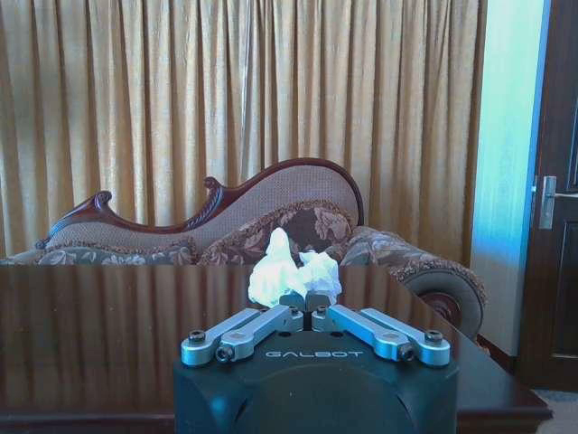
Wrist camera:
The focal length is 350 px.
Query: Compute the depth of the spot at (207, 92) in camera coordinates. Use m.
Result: 2.30m.
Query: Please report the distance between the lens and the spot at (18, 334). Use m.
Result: 0.40m.
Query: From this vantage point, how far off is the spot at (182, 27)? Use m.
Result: 2.26m.
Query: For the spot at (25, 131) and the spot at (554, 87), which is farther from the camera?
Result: The spot at (25, 131).
